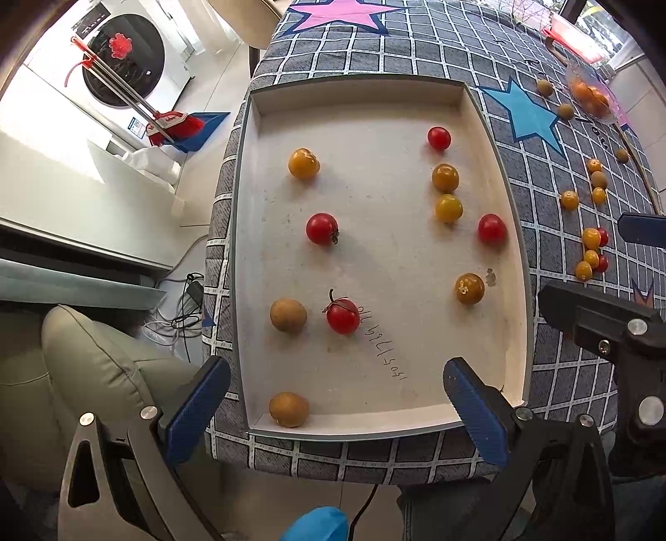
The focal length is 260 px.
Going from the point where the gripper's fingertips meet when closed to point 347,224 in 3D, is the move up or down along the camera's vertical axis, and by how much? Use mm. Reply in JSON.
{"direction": "up", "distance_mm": 80}

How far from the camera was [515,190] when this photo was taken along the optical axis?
0.189 metres

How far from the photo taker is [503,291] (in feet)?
0.588

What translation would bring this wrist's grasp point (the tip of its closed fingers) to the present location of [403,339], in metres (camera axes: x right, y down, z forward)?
(0.051, 0.006, 0.051)

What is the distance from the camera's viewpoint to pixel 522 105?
196 millimetres

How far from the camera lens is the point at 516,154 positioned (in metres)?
0.192

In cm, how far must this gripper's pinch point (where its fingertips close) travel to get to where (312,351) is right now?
6.1

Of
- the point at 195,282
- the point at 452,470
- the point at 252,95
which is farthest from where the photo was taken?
the point at 195,282

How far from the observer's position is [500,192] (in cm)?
16.9

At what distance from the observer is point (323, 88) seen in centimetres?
19.0

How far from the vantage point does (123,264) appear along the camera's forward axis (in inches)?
24.51

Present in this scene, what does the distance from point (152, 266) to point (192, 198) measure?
30.5cm

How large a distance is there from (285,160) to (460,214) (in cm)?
15.4

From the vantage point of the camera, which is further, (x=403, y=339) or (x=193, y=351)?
(x=193, y=351)

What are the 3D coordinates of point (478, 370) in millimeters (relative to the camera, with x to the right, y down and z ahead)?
(115, 70, 175)

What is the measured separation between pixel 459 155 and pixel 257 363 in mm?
250

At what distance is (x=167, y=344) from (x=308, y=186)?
88.8cm

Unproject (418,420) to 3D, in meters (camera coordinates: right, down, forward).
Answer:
(0.060, 0.099, 0.160)

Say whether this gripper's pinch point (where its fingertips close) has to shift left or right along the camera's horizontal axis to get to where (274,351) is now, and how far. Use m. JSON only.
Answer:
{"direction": "left", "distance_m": 0.047}

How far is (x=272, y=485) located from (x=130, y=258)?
896 millimetres

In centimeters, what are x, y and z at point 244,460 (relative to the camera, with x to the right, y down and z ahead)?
(-8.2, 15.8, 18.1)

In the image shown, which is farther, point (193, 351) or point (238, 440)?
point (193, 351)

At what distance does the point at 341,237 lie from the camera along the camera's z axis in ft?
0.637

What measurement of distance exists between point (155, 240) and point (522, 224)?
945 mm

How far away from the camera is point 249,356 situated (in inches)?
6.96

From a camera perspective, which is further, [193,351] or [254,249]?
[193,351]

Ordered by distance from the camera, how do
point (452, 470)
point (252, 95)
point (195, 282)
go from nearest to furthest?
point (452, 470)
point (252, 95)
point (195, 282)
